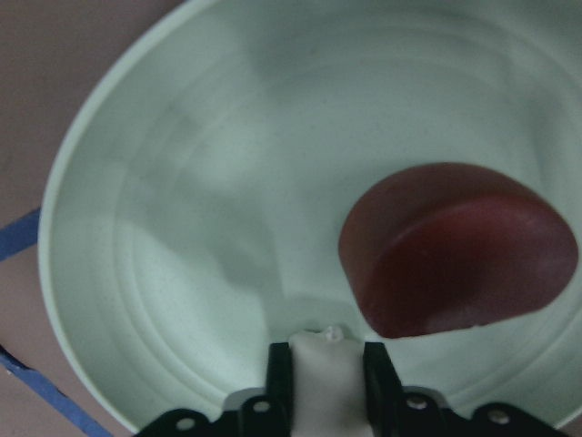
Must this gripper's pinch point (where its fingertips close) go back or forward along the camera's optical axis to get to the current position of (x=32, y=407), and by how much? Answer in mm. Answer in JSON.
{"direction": "forward", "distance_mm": 23}

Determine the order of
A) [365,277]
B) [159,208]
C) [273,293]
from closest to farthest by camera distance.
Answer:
[365,277] → [159,208] → [273,293]

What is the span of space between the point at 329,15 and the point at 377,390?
0.354ft

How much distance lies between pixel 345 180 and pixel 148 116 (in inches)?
2.39

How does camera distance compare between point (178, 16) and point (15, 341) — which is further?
point (15, 341)

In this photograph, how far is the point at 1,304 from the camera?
0.510 feet

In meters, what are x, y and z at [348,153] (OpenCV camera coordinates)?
(0.017, -0.020, 0.129)

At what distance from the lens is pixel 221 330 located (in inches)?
6.26

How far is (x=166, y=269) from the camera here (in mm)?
143

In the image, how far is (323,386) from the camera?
0.451ft

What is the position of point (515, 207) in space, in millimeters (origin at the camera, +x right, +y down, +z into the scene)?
(54, -3, 103)

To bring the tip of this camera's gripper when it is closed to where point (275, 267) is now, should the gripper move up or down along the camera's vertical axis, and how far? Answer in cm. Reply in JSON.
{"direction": "up", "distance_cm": 4.1}

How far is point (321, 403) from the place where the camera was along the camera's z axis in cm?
13.5

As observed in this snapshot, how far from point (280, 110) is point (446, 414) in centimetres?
9.3

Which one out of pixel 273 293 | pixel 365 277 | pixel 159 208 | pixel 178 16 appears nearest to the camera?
pixel 178 16

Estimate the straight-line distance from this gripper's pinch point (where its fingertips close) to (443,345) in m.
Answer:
0.050

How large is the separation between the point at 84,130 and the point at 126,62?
2.0 cm

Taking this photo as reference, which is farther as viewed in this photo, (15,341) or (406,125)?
(15,341)

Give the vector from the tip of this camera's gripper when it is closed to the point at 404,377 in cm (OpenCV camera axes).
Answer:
(3.4, 0.9, 1.7)

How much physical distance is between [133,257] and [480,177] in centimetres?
10.8

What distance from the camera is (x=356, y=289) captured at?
0.377ft

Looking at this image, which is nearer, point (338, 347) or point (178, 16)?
point (178, 16)

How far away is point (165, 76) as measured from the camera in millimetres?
102

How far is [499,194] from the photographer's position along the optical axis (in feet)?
0.341

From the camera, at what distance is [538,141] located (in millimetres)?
129

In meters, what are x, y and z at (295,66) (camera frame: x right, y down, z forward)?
(0.000, -0.042, 0.114)

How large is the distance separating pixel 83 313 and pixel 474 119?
0.438 feet
